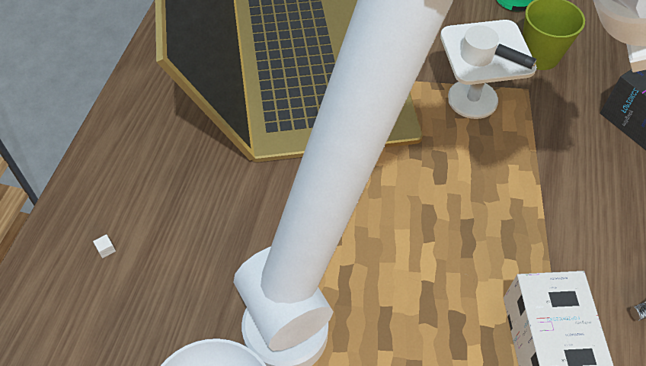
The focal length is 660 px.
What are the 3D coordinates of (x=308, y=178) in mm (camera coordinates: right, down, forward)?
(-11, -3, 503)

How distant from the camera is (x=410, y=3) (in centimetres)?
37.9

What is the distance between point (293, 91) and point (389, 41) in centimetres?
52.8

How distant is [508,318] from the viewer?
2.457 ft

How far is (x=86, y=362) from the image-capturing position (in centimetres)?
71.8

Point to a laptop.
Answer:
[261,68]

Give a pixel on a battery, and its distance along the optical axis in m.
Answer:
[515, 56], 0.827 m

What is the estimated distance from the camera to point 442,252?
79.7 cm

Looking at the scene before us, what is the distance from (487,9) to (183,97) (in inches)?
19.28

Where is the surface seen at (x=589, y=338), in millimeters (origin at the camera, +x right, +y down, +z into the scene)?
(270, 157, 674)

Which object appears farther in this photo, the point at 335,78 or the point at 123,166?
the point at 123,166

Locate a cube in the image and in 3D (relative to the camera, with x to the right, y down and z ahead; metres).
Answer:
(104, 246), at (-0.256, 0.075, 0.778)

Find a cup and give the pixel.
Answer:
[552, 24]

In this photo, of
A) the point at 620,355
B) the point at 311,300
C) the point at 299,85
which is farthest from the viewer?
the point at 299,85

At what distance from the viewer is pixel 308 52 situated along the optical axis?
3.160 feet

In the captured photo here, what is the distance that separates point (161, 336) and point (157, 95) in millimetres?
356

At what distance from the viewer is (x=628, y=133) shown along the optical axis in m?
0.900

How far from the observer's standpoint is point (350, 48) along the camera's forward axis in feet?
1.383

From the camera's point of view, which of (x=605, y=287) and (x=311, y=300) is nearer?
(x=311, y=300)

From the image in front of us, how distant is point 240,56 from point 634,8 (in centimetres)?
63.1

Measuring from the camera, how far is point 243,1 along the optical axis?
3.356 ft
